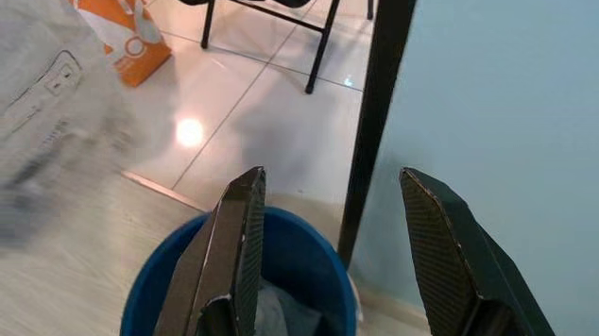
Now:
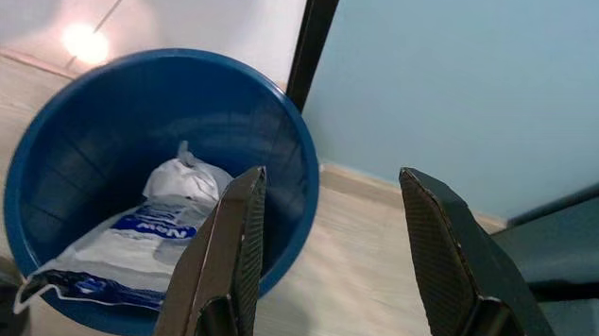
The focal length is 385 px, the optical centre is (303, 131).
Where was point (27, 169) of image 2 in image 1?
[137, 307]
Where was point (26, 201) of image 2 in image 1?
[134, 333]
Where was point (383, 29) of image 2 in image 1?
hidden
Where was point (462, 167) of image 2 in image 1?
hidden
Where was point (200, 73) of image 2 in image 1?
[267, 222]
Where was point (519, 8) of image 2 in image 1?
[518, 208]
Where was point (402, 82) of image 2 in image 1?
hidden
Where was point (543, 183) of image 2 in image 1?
out of view
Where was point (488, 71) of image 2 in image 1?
[508, 246]
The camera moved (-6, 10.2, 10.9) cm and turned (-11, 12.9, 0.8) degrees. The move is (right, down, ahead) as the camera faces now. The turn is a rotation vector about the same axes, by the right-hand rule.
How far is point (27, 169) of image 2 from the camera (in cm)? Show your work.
In image 1: (137, 307)
Lens distortion: small
Corrected for the turn = (137, 307) rotated by (11, -12.9, -0.8) degrees = (40, 243)
Parallax in y = 243 - 169 = 74 px
Pixels from centre = 243 - 131 = 112 px
Depth = (focal length * move down - pixels from centre * move ahead) / parallax = (385 * 10.2 - 112 * 10.9) / 74 = (3927 - 1220.8) / 74 = 2706.2 / 74 = 36.6 cm
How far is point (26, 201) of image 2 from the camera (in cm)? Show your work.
In image 1: (134, 333)
Lens distortion: small
Corrected for the turn = (134, 333) rotated by (11, -12.9, -0.8) degrees = (40, 269)
Parallax in y = 269 - 201 = 68 px
Pixels from centre = 269 - 131 = 138 px
Depth = (focal length * move down - pixels from centre * move ahead) / parallax = (385 * 10.2 - 138 * 10.9) / 68 = (3927 - 1504.2) / 68 = 2422.8 / 68 = 35.6 cm
